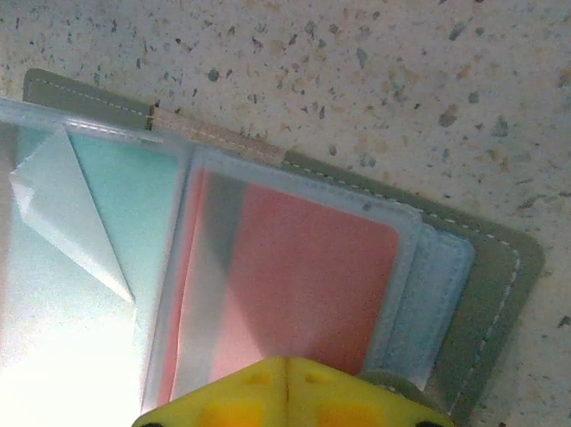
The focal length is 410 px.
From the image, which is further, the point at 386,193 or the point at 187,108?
the point at 187,108

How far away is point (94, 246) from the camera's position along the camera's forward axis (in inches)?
4.00

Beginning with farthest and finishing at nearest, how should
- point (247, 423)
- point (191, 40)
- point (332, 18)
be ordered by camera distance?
1. point (191, 40)
2. point (332, 18)
3. point (247, 423)

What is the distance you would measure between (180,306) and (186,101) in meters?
0.06

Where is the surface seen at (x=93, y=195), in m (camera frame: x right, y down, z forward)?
(-0.047, -0.004, 0.099)

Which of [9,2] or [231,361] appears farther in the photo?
[9,2]

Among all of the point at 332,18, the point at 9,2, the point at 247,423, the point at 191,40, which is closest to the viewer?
the point at 247,423

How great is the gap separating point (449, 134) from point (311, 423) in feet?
0.20

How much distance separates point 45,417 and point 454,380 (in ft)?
0.34

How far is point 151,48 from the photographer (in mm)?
124

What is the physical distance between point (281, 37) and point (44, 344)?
3.86 inches

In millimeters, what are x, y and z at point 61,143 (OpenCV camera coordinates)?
(-52, -16, 94)

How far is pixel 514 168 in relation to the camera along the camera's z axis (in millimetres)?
77

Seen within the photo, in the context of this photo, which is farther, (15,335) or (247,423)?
(15,335)

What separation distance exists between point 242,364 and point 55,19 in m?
0.14

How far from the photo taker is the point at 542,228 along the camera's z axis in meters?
0.07

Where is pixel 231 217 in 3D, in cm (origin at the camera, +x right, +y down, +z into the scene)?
(-1.3, 0.1, 9.9)

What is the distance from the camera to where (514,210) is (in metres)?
0.08

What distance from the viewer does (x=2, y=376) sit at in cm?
10.1

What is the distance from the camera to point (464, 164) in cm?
8.1

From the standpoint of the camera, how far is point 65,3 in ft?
0.47

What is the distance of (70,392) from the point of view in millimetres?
109

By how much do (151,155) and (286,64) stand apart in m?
0.04
